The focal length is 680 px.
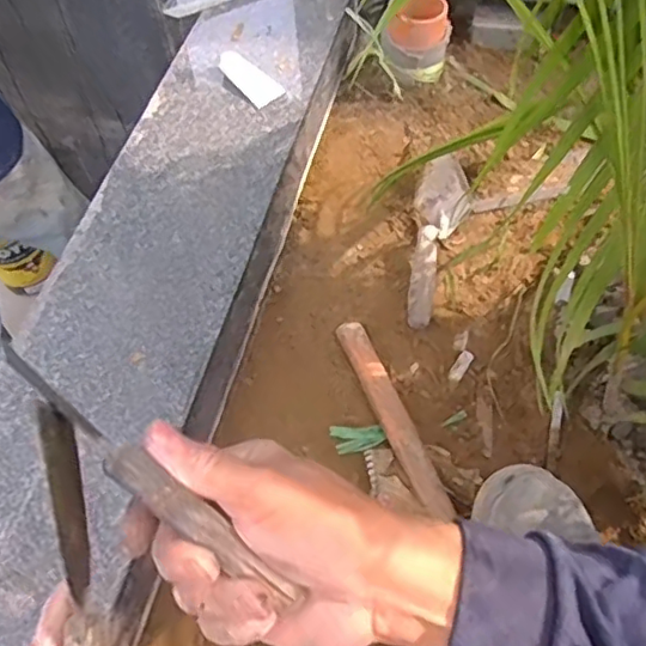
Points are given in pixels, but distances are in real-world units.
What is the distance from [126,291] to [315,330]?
0.729 ft

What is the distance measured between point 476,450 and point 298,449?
0.19m

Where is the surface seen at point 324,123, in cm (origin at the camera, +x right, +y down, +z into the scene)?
(0.3, -30.1, 103.2)

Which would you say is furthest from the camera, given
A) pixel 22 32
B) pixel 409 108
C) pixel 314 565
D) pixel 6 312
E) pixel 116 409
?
pixel 6 312

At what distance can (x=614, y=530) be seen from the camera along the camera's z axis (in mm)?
631

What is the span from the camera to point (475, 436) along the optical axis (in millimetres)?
733

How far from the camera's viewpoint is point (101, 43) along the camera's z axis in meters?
1.42

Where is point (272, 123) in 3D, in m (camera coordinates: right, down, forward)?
(-0.067, -0.261, 0.895)

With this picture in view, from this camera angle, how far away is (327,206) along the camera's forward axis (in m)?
0.94

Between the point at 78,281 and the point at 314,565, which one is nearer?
the point at 314,565

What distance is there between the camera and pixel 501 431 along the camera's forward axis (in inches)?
28.94

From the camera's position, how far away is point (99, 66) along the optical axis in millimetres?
1469

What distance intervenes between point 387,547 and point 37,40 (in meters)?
1.49

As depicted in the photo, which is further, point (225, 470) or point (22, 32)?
point (22, 32)

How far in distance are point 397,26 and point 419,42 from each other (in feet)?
0.12

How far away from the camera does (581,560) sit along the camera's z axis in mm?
303

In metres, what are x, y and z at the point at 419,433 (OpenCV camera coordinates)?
(0.104, 0.119, 0.737)

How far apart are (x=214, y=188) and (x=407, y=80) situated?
1.231ft

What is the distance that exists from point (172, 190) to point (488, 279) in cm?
40.0

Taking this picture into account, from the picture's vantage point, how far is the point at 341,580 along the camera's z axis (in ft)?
0.92

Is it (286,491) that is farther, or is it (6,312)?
(6,312)

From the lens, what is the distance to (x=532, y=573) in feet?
0.97

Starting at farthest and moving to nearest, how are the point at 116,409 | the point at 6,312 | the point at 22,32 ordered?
the point at 6,312
the point at 22,32
the point at 116,409
